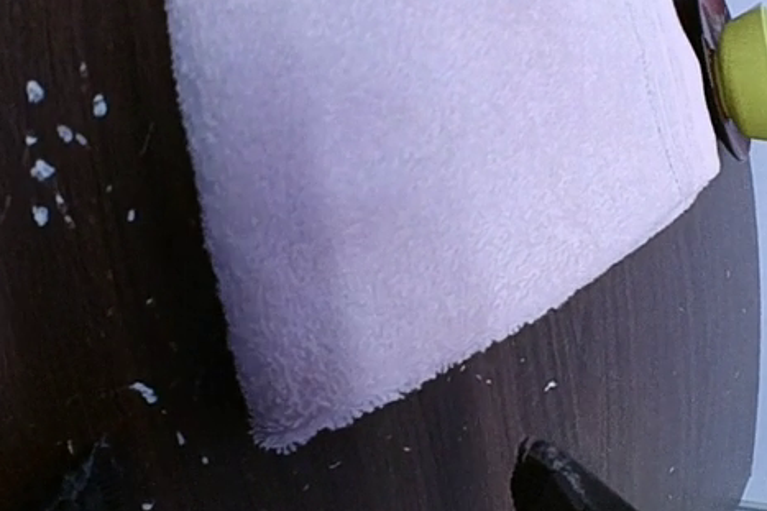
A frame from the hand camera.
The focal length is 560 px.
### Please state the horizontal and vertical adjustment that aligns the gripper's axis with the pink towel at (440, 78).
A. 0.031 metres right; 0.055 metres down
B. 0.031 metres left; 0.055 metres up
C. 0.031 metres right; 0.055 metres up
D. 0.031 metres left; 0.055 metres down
C. 0.031 metres right; 0.055 metres up

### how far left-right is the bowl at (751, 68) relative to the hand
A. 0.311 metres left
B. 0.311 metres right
B. 0.311 metres right

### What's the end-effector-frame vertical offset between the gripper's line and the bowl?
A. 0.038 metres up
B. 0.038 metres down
A. 0.038 metres up

